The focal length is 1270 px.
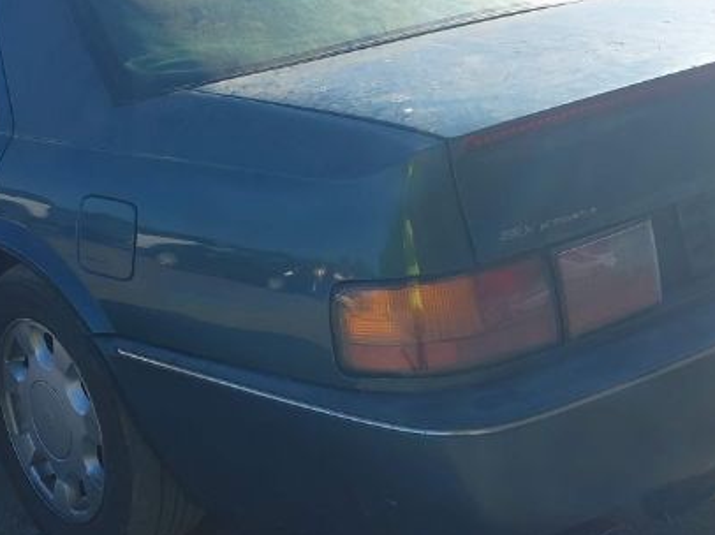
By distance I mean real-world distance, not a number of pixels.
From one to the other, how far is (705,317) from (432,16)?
113 cm

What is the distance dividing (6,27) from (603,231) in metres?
1.60

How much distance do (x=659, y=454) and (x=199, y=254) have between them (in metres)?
0.96

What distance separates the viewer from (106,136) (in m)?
2.78

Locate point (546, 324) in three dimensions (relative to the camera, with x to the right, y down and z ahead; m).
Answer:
(0.35, 0.10, 2.36)

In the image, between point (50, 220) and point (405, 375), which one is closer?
point (405, 375)

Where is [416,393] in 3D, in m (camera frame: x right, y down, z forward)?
(0.10, 0.22, 2.29)

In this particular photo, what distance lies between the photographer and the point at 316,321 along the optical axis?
235 cm

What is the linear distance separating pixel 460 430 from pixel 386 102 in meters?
0.69

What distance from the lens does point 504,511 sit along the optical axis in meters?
2.26

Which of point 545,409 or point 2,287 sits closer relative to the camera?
point 545,409

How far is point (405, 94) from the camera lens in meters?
2.56

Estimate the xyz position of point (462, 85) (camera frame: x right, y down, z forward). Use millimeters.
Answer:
(214, -373, 2597)

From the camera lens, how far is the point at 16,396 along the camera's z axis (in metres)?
3.26

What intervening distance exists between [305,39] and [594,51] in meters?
0.70

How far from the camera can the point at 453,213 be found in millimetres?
2274

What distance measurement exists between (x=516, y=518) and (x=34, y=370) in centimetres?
140

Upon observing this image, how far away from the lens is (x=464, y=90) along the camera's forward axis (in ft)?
8.38

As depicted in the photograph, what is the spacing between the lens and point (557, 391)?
229 cm

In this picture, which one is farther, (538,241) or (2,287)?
(2,287)

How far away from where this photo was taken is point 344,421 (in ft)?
7.61
